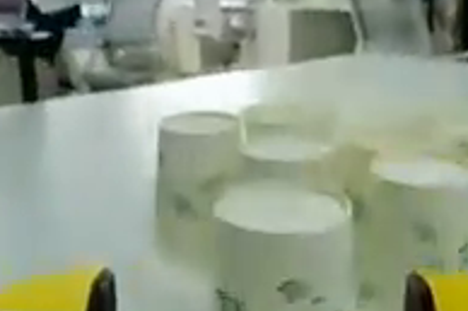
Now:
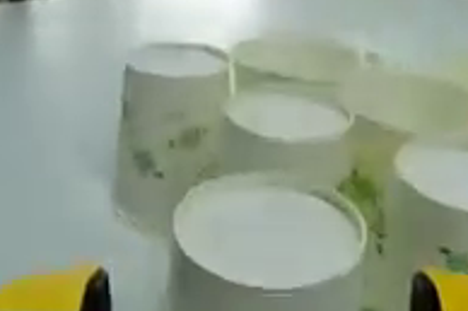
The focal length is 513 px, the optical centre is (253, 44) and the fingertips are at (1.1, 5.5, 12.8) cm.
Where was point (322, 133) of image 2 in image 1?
[324, 164]
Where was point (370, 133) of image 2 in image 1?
[366, 168]
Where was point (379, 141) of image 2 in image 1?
[374, 174]
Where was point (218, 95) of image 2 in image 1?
[233, 144]
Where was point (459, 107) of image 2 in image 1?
[446, 146]
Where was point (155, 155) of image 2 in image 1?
[189, 196]
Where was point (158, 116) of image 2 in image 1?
[188, 166]
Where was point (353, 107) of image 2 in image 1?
[349, 146]
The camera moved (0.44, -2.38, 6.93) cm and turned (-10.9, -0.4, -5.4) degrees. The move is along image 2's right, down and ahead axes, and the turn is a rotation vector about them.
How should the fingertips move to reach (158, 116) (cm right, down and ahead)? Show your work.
In image 1: (188, 166)
Lens distortion: small
Corrected for the turn = (188, 166) rotated by (10.9, 0.4, 5.4) degrees = (187, 60)
Parallax in y = 60 - 116 = -56 px
Pixels from centre = 60 - 44 = 16 px
Depth = (focal length · move down - pixels from centre · move ahead) / parallax = (513 · (-2.38) - 16 · 6.93) / (-56) = (-1220.94 - 110.88) / (-56) = -1331.82 / (-56) = 23.8 cm
Right of the camera = (x - centre x) · depth / focal length = (158 - 253) · 23.8 / 513 = -4.4 cm
Down from the camera = (y - centre y) · depth / focal length = (116 - 44) · 23.8 / 513 = 3.3 cm
Offset = (right, down, depth) - fingertips = (-4.4, 3.3, 23.8) - (1.1, 5.5, 12.8) = (-5.5, -2.2, 11.0) cm
If I closed now, would that point be between the fingertips? no
